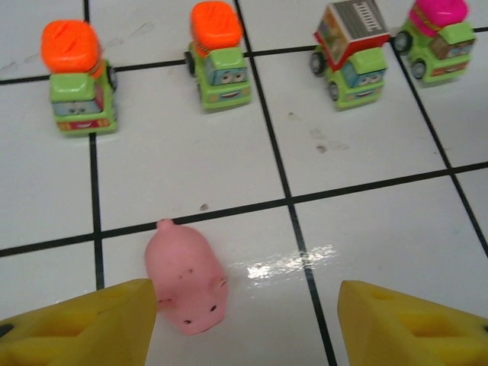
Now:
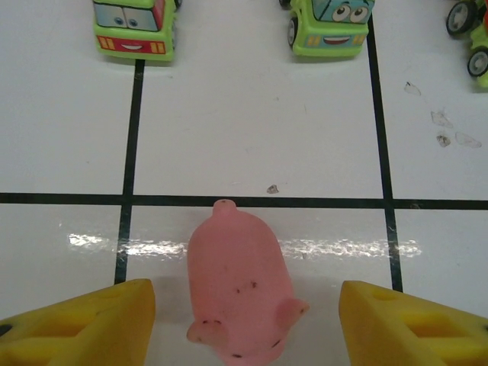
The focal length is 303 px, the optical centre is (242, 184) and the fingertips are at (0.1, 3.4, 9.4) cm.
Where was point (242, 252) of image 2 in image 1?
[179, 251]
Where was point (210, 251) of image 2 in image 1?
[158, 254]
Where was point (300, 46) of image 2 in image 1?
[206, 103]
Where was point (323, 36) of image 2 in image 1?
[219, 94]
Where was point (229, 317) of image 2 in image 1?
[177, 295]
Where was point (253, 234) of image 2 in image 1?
[186, 237]
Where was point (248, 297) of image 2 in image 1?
[188, 280]
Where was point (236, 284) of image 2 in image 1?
[178, 272]
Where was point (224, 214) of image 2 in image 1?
[164, 228]
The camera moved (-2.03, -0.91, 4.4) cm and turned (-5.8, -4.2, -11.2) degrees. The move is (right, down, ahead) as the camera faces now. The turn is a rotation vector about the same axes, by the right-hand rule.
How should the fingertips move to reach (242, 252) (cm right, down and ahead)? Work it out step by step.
Match in image 1: (179, 251)
Lens distortion: small
Without the rotation = (179, 251) rotated by (5.8, 4.2, 11.2) degrees = (194, 208)
Parallax in x = 194 - 242 = -48 px
Pixels from centre = 194 - 242 = -48 px
Depth = (focal length · move right - pixels from centre · move ahead) / parallax = (303 · (-2.03) - (-48) · 4.4) / (-48) = (-615.09 - (-211.2)) / (-48) = -403.89 / (-48) = 8.4 cm
Right of the camera = (x - centre x) · depth / focal length = (242 - 242) · 8.4 / 303 = 0.0 cm
Down from the camera = (y - centre y) · depth / focal length = (252 - 184) · 8.4 / 303 = 1.9 cm
From the fingertips = (right, down, depth) - fingertips = (0.0, 1.9, 8.4) - (0.1, 3.4, 9.4) = (-0.1, -1.5, -1.0) cm
Between the fingers? maybe
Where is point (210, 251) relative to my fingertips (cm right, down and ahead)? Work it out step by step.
Match in image 1: (158, 254)
Lens distortion: small
Without the rotation = (158, 254) rotated by (5.8, 4.2, 11.2) degrees = (174, 207)
Parallax in y = 207 - 251 = -44 px
Pixels from centre = 207 - 184 = 23 px
Depth = (focal length · move down - pixels from centre · move ahead) / parallax = (303 · (-0.91) - 23 · 4.4) / (-44) = (-275.73 - 101.2) / (-44) = -376.93 / (-44) = 8.6 cm
Right of the camera = (x - centre x) · depth / focal length = (210 - 242) · 8.6 / 303 = -0.9 cm
Down from the camera = (y - centre y) · depth / focal length = (251 - 184) · 8.6 / 303 = 1.9 cm
From the fingertips = (right, down, depth) - fingertips = (-0.9, 1.9, 8.6) - (0.1, 3.4, 9.4) = (-1.0, -1.5, -0.8) cm
Between the fingers? maybe
